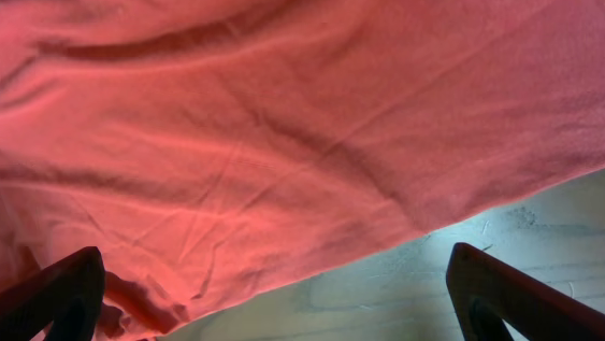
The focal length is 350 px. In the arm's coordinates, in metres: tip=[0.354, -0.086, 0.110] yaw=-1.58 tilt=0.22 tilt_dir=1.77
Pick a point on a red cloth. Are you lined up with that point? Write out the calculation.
Red cloth: at (231, 116)
Spot straight below the gripper: (319, 112)
Offset right in the picture ≈ -0.054 m
Offset up in the picture ≈ -0.008 m
Picture right, in the arm's axes = (cos(yaw), sin(yaw)) = (cos(-1.58), sin(-1.58)) = (-0.009, -1.000)
Picture up, in the arm's axes = (-sin(yaw), cos(yaw)) = (1.000, -0.009)
Move = offset right · picture right + offset up · picture up = -0.054 · (-0.009, -1.000) + (-0.008) · (1.000, -0.009) = (-0.008, 0.054) m
New position = tip + move = (0.354, -0.086) + (-0.008, 0.054) = (0.346, -0.032) m
Distance to move = √((-0.008)² + 0.054²) = 0.055 m
Lined up (within 0.02 m)? 0.055 ≥ 0.02, so no
